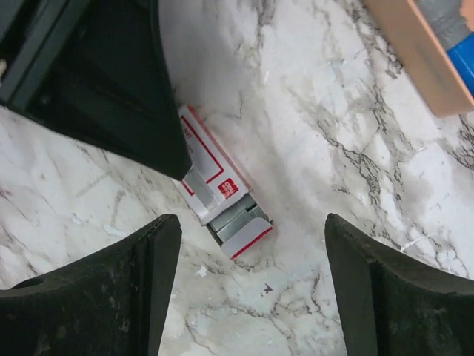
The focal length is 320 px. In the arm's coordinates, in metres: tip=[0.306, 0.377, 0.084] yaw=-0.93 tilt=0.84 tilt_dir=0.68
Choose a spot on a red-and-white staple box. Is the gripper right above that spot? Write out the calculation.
Red-and-white staple box: pixel (208, 165)
Where the gripper would land: (258, 207)
Error right in the picture ~ -0.030 m
Error up in the picture ~ 0.026 m
Picture right, in the arm's axes = (cos(yaw), sin(yaw)) = (cos(-0.93), sin(-0.93)) = (0.598, -0.802)
Picture up, in the arm's axes = (-sin(yaw), cos(yaw)) = (0.802, 0.598)
Move = error right * picture right + error up * picture up = -0.030 * (0.598, -0.802) + 0.026 * (0.802, 0.598) = (0.003, 0.040) m
Goal = tip + move = (0.306, 0.377) + (0.003, 0.040) = (0.309, 0.417) m
Distance to move = sqrt(0.003**2 + 0.040**2) = 0.040 m
Lined up (within 0.02 m)? 0.040 >= 0.02, so no
